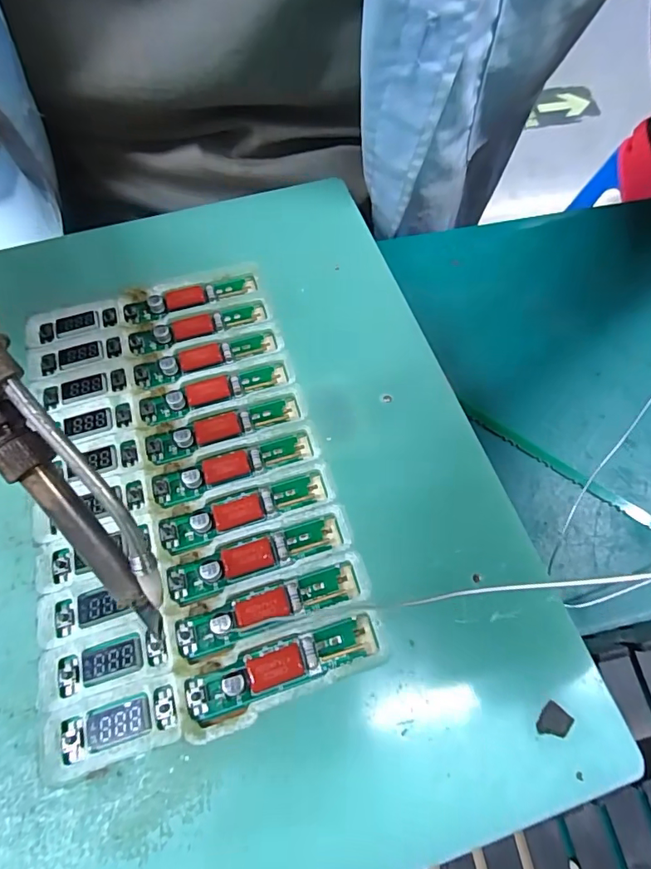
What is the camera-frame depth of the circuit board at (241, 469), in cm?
17.1
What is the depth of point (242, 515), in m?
0.160
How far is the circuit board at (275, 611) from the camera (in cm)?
15.0
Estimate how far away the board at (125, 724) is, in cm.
13.5
